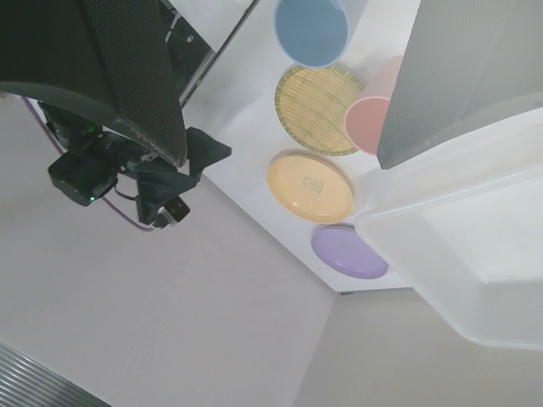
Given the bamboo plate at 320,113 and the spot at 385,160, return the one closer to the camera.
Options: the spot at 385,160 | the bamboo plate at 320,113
the spot at 385,160
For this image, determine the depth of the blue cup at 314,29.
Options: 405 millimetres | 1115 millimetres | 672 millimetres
405 millimetres
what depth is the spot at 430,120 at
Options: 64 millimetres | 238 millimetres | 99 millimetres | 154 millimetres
99 millimetres
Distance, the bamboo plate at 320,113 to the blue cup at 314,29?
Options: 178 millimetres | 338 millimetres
178 millimetres
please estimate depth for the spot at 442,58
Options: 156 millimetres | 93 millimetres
93 millimetres
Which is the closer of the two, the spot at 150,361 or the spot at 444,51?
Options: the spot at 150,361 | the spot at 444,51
the spot at 444,51
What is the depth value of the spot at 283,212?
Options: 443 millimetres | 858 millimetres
858 millimetres
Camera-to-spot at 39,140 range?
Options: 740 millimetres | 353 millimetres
740 millimetres
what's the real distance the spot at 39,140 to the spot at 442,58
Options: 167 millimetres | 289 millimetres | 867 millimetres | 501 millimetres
867 millimetres
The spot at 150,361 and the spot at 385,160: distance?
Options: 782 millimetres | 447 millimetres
782 millimetres
